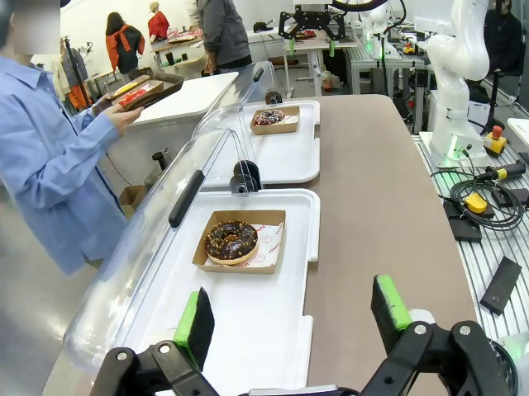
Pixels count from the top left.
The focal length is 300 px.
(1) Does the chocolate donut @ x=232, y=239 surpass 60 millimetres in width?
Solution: yes
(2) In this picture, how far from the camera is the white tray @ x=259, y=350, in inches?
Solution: about 14.7 inches
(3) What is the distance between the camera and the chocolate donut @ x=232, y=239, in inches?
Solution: about 20.3 inches
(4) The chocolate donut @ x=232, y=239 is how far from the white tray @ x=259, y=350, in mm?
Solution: about 203 millimetres
